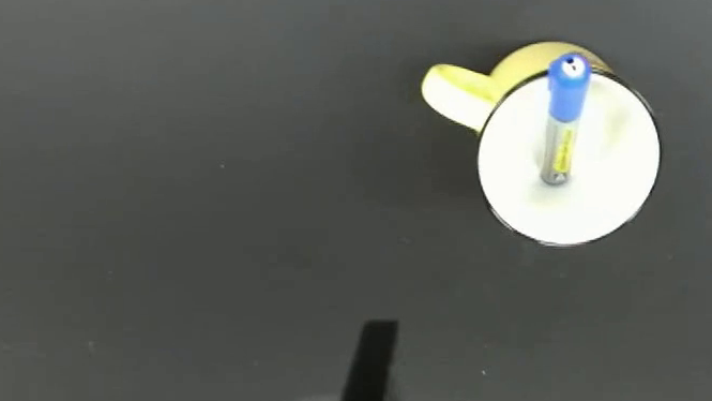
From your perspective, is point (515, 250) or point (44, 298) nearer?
point (515, 250)

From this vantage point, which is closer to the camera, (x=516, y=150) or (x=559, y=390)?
(x=516, y=150)

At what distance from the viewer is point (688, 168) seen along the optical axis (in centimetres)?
47.2

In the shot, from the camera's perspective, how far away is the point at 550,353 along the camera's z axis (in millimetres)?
534

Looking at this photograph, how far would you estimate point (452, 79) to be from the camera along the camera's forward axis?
0.413 metres

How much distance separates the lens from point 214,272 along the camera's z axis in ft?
1.753

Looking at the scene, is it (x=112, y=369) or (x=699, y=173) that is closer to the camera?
(x=699, y=173)

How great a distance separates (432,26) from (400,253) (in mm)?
147

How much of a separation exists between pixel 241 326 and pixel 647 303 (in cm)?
27.8

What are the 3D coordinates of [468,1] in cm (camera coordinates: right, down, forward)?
(6.4, -11.2, 44.9)

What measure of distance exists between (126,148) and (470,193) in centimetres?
21.1

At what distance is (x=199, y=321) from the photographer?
0.550m

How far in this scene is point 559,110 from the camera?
14.78 inches

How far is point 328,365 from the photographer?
555 millimetres

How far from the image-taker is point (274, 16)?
1.522 ft

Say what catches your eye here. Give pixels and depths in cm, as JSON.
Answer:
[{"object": "marker", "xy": [565, 121], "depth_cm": 38.2}, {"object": "mug", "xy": [617, 159], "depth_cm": 39.1}]

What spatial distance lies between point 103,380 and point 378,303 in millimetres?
204

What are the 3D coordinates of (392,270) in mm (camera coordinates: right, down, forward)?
(25, 47, 521)
